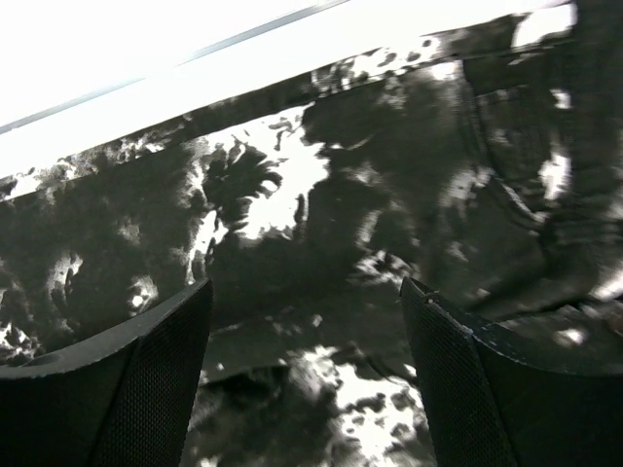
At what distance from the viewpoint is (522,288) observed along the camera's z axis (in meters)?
0.234

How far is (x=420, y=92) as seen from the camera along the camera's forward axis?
23.7 cm

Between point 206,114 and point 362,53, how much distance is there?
0.111m

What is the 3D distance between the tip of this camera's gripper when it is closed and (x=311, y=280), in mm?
102

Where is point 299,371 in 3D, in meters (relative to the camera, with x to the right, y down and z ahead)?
(-0.007, 0.093, 0.259)

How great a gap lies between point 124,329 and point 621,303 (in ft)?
0.887

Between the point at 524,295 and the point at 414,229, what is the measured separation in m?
0.079

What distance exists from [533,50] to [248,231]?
212 mm

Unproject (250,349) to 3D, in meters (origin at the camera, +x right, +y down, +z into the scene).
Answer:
(-0.039, 0.076, 0.250)

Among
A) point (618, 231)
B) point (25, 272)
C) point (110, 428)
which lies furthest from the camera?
point (25, 272)

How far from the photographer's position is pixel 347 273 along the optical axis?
247mm

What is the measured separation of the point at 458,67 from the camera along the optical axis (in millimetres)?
235

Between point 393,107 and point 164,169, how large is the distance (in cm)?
16.1

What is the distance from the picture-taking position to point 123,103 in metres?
0.274

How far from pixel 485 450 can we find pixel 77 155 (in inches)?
11.91

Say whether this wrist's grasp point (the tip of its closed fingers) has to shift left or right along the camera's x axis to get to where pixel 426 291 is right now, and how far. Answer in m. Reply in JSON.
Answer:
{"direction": "right", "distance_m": 0.041}

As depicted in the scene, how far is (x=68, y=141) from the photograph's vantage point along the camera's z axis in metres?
0.280

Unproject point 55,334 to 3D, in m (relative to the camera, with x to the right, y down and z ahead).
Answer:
(-0.195, 0.076, 0.289)

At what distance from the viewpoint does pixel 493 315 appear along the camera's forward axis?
9.37 inches

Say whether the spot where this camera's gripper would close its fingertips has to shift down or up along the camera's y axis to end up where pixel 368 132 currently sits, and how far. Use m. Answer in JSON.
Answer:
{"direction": "up", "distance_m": 0.085}

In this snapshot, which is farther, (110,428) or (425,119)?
(425,119)

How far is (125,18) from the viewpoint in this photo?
264 mm

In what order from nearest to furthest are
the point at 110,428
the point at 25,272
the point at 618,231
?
1. the point at 110,428
2. the point at 618,231
3. the point at 25,272

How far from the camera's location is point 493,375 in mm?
75

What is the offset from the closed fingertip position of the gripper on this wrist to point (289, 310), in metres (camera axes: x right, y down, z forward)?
(-0.011, 0.029, 0.101)

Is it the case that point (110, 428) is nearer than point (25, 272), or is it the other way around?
point (110, 428)

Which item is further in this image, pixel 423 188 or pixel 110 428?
pixel 423 188
